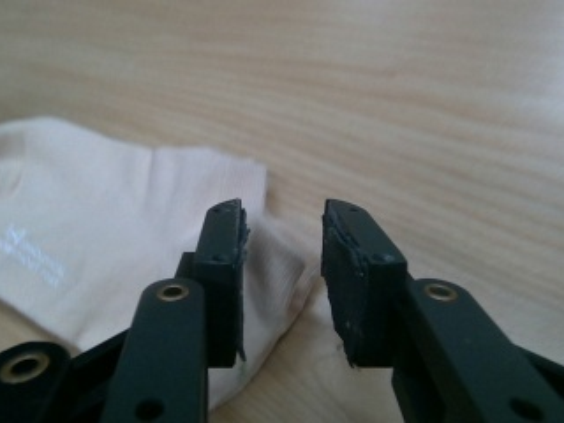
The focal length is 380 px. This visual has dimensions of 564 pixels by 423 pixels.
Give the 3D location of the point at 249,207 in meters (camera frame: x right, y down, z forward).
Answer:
(-0.012, -0.002, 0.142)

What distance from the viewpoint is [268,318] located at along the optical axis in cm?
10.5

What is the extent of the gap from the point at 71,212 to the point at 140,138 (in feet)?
0.177

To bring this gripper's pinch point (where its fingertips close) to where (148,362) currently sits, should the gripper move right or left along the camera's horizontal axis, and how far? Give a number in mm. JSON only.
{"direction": "left", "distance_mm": 19}

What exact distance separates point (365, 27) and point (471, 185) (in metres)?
0.111

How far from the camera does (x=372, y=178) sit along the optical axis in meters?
0.149

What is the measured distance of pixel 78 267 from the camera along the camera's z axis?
140mm

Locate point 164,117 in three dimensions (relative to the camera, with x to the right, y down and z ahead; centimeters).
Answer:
(-6.2, -5.0, 19.7)

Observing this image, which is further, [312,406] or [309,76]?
[309,76]

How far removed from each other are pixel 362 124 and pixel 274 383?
0.109 meters

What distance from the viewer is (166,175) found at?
160 mm

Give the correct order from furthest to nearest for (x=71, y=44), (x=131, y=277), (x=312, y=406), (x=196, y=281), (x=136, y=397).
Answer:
1. (x=71, y=44)
2. (x=131, y=277)
3. (x=312, y=406)
4. (x=196, y=281)
5. (x=136, y=397)

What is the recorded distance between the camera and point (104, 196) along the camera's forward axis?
0.159 m

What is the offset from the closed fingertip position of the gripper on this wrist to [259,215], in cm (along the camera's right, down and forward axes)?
(-0.9, -0.5, 2.8)

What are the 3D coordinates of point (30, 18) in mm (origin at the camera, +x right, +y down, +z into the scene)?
(-217, -167, 313)

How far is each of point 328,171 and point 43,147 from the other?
13.3 cm

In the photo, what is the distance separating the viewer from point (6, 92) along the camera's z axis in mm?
251

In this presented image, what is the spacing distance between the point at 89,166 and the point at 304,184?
0.098m

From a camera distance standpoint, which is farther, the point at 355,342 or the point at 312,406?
the point at 312,406

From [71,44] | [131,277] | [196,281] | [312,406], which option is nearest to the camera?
[196,281]

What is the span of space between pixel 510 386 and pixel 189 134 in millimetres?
165

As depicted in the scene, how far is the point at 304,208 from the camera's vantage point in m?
0.148

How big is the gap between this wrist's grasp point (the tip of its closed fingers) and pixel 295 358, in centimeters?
3.9

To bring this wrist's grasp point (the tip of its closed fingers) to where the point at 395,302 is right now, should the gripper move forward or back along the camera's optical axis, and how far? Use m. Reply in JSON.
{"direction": "back", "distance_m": 0.040}

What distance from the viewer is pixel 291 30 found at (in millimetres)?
216

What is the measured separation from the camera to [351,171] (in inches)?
6.04

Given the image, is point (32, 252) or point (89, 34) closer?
point (32, 252)
